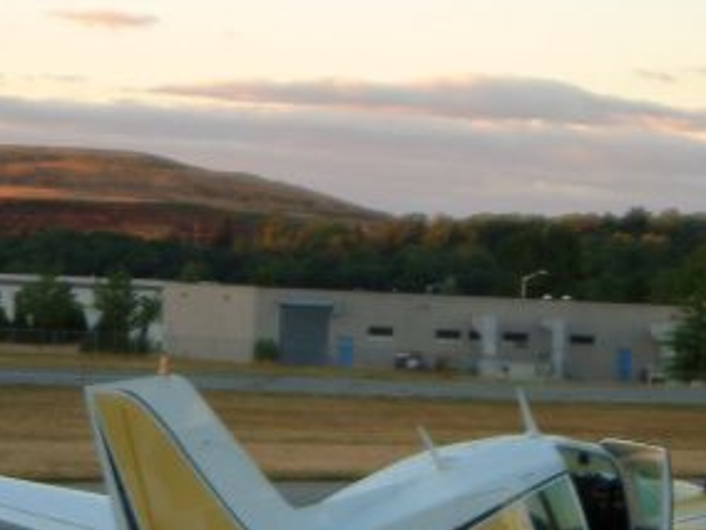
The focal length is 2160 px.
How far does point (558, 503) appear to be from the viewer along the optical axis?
1390cm

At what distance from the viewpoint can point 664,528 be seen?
47.8 ft

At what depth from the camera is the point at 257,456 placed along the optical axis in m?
36.7

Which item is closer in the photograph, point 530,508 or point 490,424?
point 530,508

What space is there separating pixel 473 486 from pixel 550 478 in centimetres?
72

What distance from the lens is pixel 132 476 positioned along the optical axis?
11.8 metres

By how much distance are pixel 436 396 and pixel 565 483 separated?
50347mm

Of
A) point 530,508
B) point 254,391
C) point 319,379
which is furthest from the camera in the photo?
point 319,379

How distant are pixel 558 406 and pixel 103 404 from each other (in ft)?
170

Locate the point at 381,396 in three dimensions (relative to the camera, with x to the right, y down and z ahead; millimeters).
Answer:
(817, 3769, 61707)

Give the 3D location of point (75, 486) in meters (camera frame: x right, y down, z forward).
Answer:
(-3.68, 2.94, 28.70)

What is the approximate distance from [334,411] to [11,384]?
9.51 m

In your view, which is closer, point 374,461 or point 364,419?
point 374,461

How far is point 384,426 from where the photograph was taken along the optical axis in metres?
48.6

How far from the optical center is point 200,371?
77.2 meters

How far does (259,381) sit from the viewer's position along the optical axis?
226 feet

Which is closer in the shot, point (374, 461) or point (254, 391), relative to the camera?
point (374, 461)

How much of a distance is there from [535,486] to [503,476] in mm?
262

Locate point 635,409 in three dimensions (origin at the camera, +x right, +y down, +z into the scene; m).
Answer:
(8.34, 4.26, 63.64)

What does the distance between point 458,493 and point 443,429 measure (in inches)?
1387

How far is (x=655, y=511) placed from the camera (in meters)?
14.6

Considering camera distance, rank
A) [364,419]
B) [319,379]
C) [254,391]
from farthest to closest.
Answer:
[319,379], [254,391], [364,419]

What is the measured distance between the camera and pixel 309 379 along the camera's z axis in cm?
7475
